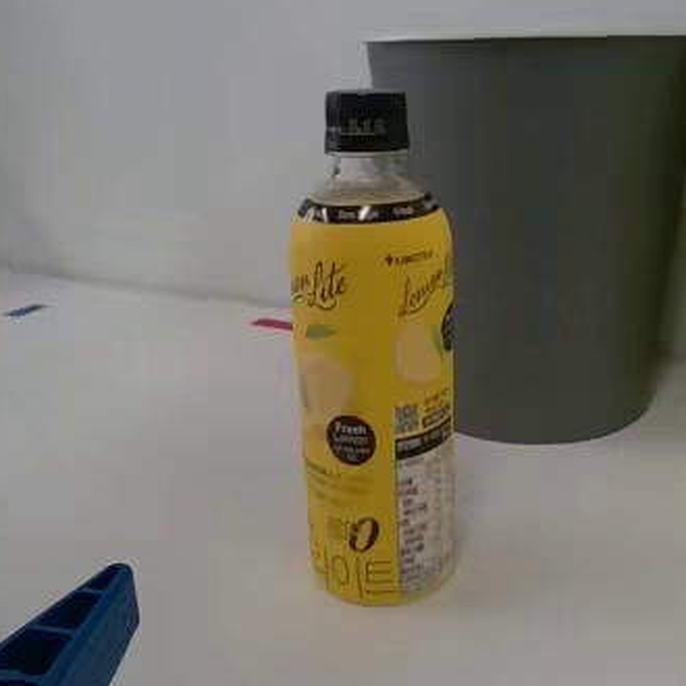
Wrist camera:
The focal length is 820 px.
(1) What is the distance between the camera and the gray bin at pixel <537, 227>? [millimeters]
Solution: I'd say 424 millimeters.
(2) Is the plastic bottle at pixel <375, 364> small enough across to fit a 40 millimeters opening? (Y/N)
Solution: N
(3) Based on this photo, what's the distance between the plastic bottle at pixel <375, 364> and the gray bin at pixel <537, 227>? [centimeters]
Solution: Looks like 15.9 centimeters.
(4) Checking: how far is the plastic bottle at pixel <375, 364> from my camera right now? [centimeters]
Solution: The camera is 30.1 centimeters from the plastic bottle at pixel <375, 364>.
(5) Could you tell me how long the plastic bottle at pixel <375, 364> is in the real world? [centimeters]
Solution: 20.5 centimeters, roughly.
